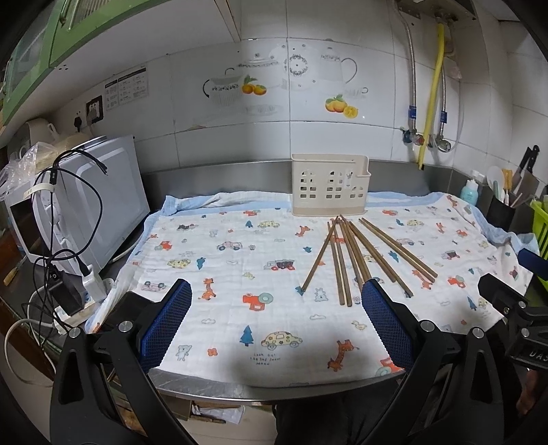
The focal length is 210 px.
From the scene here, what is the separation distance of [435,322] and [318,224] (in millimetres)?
331

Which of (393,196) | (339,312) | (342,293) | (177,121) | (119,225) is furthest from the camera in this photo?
(393,196)

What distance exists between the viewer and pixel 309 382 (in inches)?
7.39

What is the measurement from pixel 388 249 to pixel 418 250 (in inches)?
3.03

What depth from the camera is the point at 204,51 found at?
0.408 m

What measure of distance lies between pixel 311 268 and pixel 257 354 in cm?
18.0

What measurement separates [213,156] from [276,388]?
566 millimetres

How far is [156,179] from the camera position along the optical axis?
558 millimetres

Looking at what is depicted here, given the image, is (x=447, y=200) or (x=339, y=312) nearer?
(x=339, y=312)

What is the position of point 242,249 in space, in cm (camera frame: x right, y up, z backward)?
(-6.8, -5.5, -41.4)

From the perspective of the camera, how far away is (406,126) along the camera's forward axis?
0.535 metres

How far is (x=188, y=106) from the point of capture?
1.597 feet

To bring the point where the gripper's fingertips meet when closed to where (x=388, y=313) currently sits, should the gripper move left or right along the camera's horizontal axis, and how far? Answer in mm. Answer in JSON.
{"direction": "right", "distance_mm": 50}

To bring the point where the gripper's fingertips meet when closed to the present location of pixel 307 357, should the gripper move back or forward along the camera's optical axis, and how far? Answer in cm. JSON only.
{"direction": "forward", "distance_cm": 8.7}

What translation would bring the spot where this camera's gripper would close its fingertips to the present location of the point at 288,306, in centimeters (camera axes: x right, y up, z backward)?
(1.8, -8.9, -16.1)

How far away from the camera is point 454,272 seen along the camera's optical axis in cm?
30.3

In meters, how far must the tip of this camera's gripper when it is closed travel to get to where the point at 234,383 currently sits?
0.172

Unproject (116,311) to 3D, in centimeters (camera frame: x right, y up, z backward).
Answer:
(-26.4, -14.9, -24.9)

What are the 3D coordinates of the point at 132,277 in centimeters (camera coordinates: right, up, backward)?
(-26.9, -10.4, -31.6)

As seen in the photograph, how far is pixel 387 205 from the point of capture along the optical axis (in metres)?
0.562

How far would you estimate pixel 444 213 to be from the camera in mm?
508

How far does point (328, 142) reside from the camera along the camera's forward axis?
1.856 ft

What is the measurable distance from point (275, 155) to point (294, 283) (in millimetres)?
382

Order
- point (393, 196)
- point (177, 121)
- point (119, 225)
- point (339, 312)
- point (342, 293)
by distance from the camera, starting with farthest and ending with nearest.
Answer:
point (393, 196) → point (177, 121) → point (119, 225) → point (342, 293) → point (339, 312)

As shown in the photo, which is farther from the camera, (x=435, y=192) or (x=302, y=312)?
(x=435, y=192)

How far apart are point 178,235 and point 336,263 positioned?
35.5 cm

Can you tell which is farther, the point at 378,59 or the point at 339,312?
the point at 378,59
